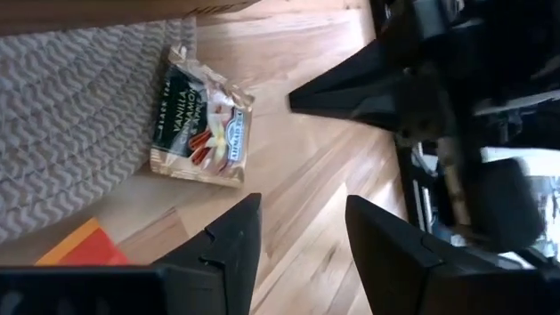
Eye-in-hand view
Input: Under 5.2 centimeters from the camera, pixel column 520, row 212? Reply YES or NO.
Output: NO
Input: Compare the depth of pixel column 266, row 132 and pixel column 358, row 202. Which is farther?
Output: pixel column 266, row 132
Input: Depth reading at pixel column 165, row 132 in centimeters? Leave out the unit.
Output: 13.9
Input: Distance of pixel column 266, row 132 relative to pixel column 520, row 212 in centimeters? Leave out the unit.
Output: 15.6
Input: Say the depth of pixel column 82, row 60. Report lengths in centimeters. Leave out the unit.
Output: 11.8
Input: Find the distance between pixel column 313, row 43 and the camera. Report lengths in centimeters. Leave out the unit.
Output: 28.0
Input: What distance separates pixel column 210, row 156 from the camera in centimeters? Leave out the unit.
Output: 16.5
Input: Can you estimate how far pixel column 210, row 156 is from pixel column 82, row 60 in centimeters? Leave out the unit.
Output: 7.4
